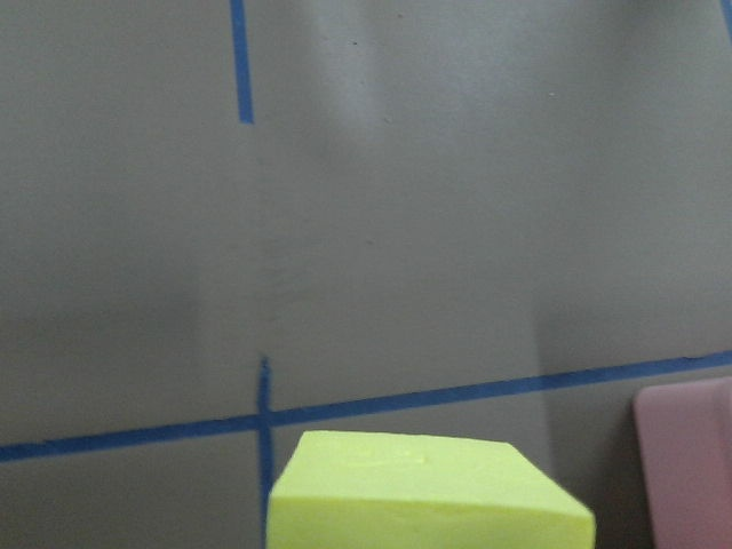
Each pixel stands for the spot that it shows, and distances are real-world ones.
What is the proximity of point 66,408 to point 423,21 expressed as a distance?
36.3 centimetres

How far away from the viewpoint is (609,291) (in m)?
0.377

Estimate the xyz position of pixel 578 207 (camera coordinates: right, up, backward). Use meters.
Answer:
(0.154, 0.051, -0.387)

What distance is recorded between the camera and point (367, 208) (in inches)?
14.51

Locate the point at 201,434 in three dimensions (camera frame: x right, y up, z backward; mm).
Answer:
(-102, -96, -328)

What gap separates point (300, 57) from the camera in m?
0.385

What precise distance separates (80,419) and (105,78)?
0.747 feet

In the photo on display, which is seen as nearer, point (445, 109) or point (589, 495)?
point (589, 495)

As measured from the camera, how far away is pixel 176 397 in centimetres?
33.1

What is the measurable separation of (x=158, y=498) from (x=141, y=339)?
9.6 centimetres

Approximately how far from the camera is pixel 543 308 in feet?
1.212

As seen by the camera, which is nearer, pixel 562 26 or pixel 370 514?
pixel 370 514

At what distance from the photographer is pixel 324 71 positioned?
1.263ft

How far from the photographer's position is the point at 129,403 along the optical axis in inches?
12.87

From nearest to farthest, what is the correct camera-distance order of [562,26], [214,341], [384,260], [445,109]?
[214,341] < [384,260] < [445,109] < [562,26]

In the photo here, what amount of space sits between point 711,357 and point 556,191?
6.31 inches

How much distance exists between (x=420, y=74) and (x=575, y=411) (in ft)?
0.861

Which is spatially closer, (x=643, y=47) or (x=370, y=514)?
(x=370, y=514)

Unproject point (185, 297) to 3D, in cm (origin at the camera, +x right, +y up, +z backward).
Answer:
(-11.6, -1.3, -34.3)

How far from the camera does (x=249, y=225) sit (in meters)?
0.357

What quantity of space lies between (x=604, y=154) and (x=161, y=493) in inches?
15.02

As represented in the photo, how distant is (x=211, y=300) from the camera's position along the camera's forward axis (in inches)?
13.57

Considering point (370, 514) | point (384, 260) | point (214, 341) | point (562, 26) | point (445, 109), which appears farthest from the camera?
point (562, 26)
